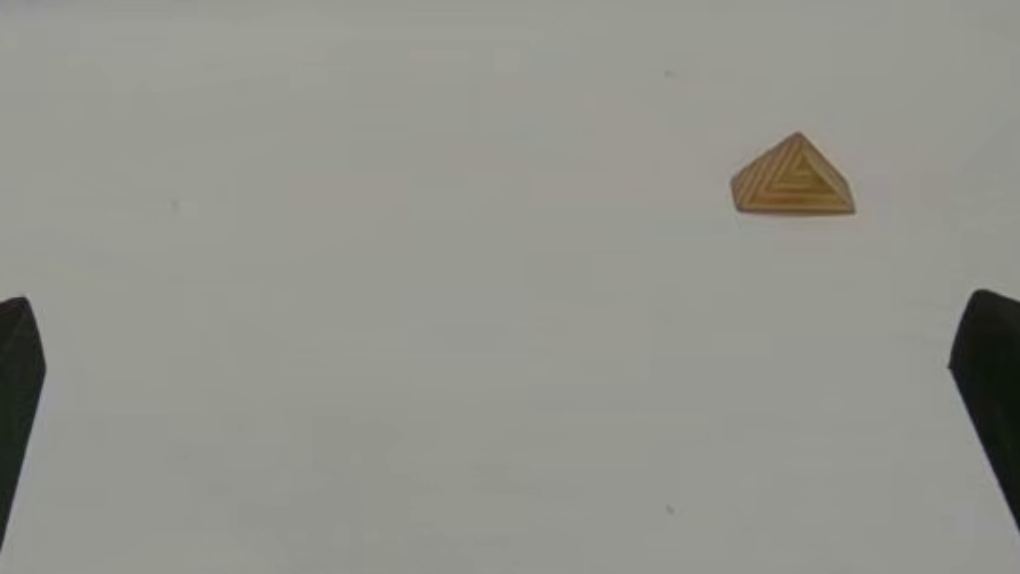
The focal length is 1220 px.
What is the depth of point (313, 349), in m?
0.444
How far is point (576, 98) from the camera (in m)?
0.573
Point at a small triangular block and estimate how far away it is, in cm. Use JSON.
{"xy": [789, 183], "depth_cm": 49.5}
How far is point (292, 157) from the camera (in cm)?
54.2
